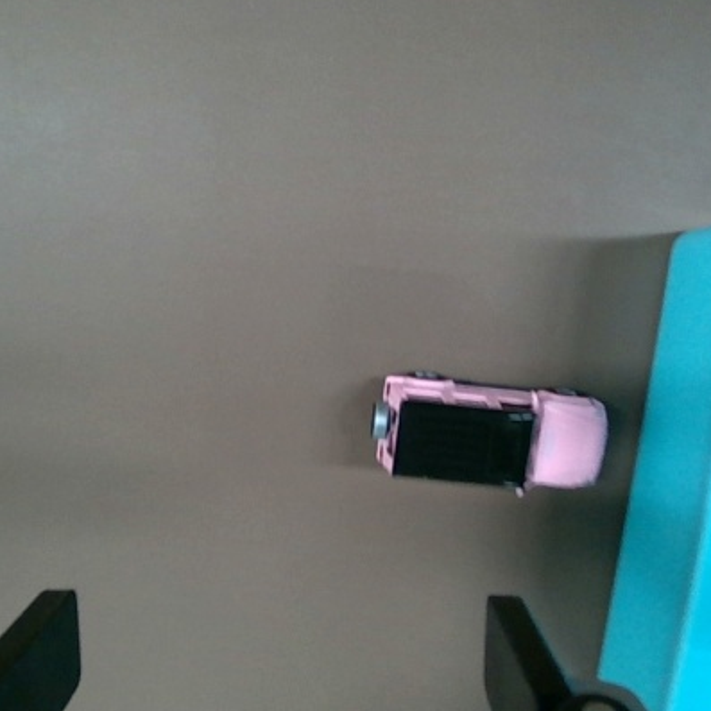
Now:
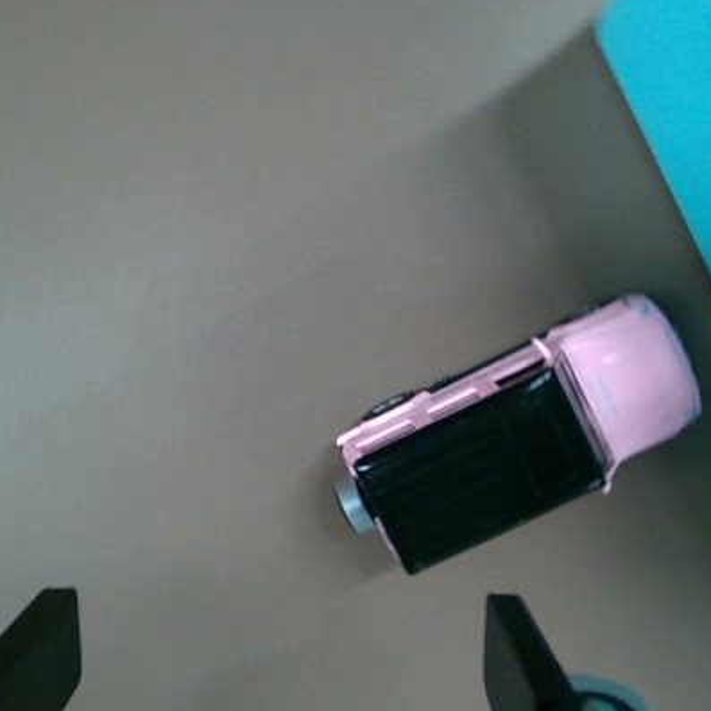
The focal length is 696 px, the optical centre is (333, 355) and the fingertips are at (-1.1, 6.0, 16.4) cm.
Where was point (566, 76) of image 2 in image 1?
[644, 254]
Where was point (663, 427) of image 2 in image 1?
[567, 478]
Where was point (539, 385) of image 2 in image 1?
[523, 419]
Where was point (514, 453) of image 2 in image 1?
[488, 445]
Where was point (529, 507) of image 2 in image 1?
[477, 478]
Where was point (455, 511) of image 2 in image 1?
[437, 457]
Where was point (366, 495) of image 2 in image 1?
[395, 420]
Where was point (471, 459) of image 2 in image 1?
[463, 435]
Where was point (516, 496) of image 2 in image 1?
[474, 469]
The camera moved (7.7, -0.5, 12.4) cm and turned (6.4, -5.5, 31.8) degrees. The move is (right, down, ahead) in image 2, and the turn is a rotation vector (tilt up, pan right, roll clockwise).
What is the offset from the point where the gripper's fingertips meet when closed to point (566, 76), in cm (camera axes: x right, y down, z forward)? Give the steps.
Match in image 1: (644, 254)
Lens distortion: small
With the camera's turn undone = (644, 254) rotated by (-6.4, 5.5, -31.8) degrees = (633, 157)
Parallax in y = 157 - 76 = 81 px
Pixels from centre = 157 - 355 = -198 px
Depth = (focal length * move down - pixels from centre * move ahead) / parallax = (696 * (-0.5) - (-198) * 12.4) / 81 = (-348 - (-2455.2)) / 81 = 2107.2 / 81 = 26.0 cm
Right of the camera ≈ 8.8 cm
Down from the camera ≈ -10.6 cm
Offset = (right, down, depth) - fingertips = (8.8, -10.6, 26.0) - (-1.1, 6.0, 16.4) = (9.9, -16.6, 9.6) cm
Between the fingers? no
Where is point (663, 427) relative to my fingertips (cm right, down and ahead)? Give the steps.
Match in image 1: (567, 478)
Lens distortion: small
With the camera's turn undone = (567, 478) rotated by (-6.4, 5.5, -31.8) degrees = (699, 392)
Parallax in x = 699 - 663 = 36 px
Pixels from centre = 699 - 333 = 366 px
Depth = (focal length * move right - pixels from centre * move ahead) / parallax = (696 * 7.7 - 366 * 12.4) / 36 = (5359.2 - 4538.4) / 36 = 820.8 / 36 = 22.8 cm
Right of the camera = (x - centre x) * depth / focal length = (663 - 333) * 22.8 / 696 = 10.8 cm
Down from the camera = (y - centre y) * depth / focal length = (427 - 355) * 22.8 / 696 = 2.4 cm
Offset = (right, down, depth) - fingertips = (10.8, 2.4, 22.8) - (-1.1, 6.0, 16.4) = (11.9, -3.6, 6.4) cm
Between the fingers? no
